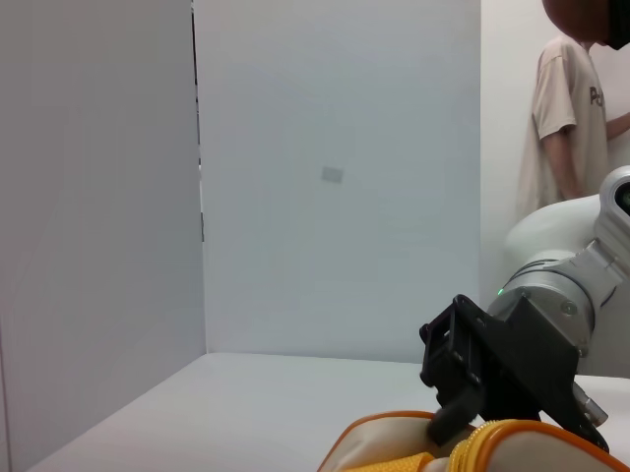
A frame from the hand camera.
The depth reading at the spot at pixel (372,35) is 82.3cm.
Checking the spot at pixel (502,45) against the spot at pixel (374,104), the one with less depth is the spot at pixel (374,104).
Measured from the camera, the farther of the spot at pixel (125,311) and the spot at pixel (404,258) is the spot at pixel (404,258).
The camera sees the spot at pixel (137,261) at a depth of 73.2cm.
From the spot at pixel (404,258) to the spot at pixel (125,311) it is 37.7cm.
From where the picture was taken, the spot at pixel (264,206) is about 88.0cm away.
